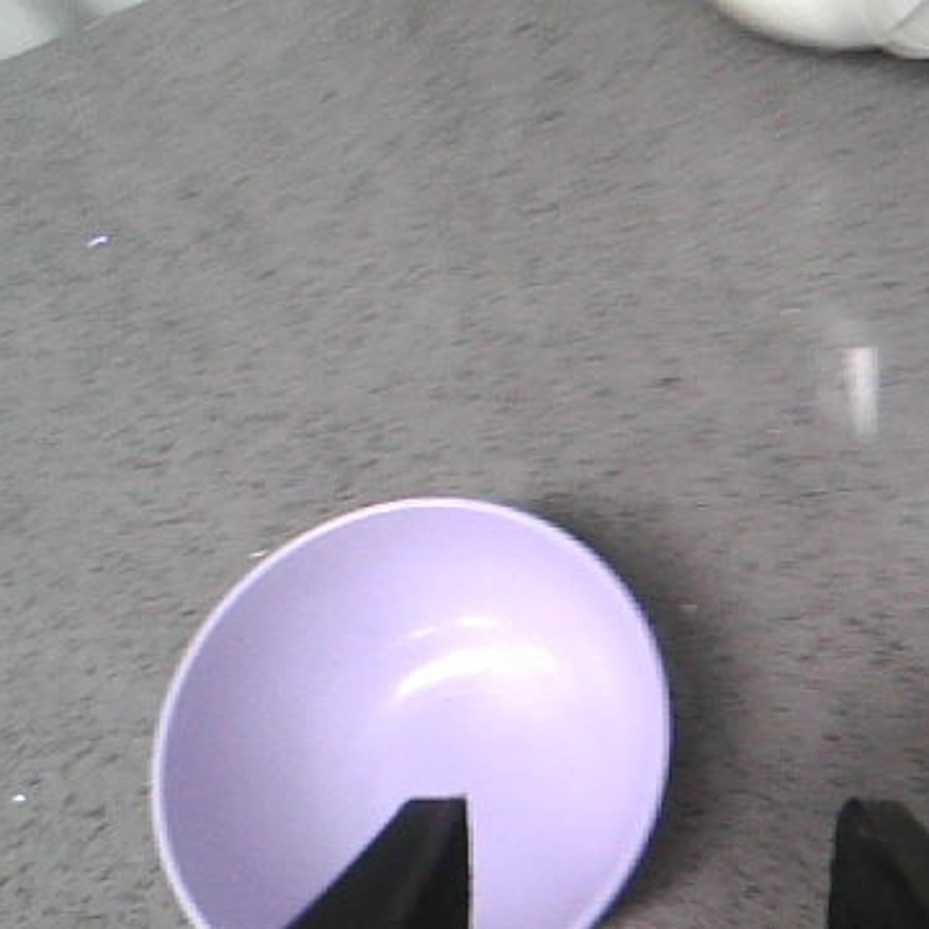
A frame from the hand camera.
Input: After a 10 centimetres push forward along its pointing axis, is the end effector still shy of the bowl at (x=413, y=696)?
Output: Yes
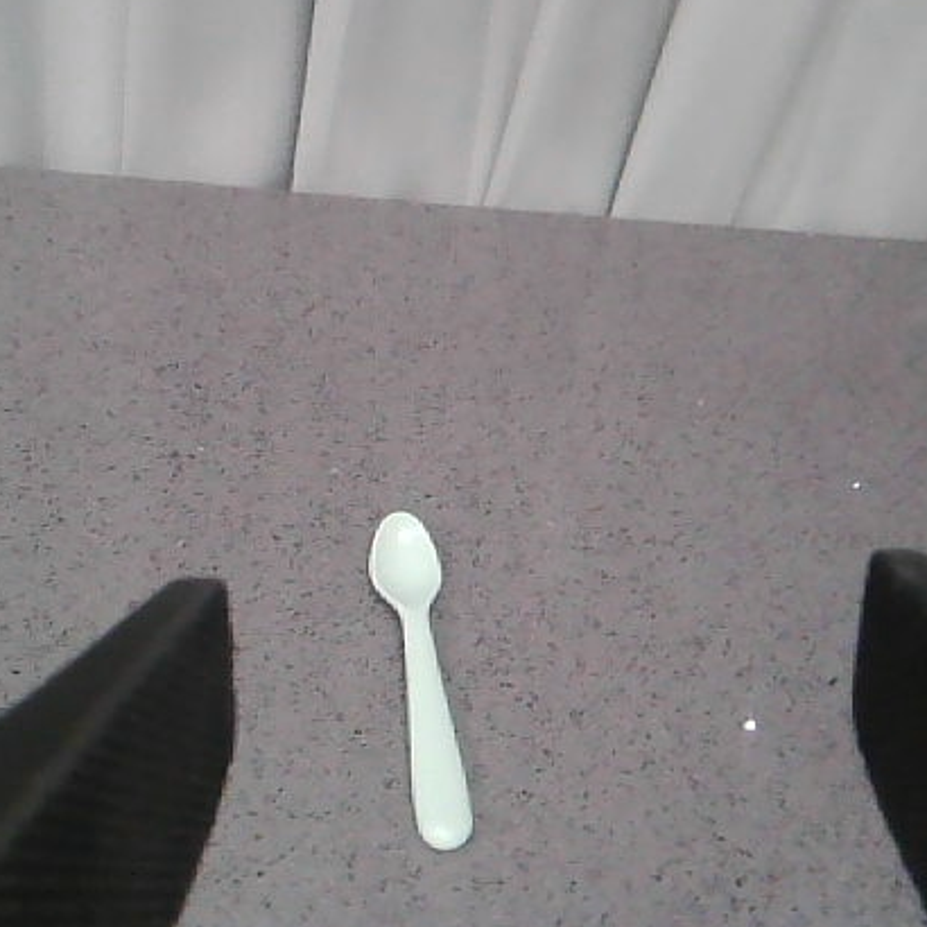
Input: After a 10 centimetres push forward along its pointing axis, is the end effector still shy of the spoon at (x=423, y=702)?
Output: Yes
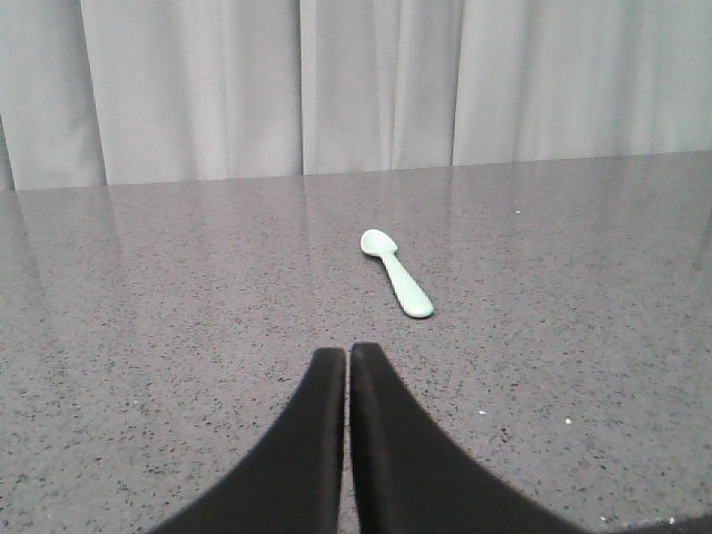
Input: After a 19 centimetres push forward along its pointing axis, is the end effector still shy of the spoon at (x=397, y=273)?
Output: Yes
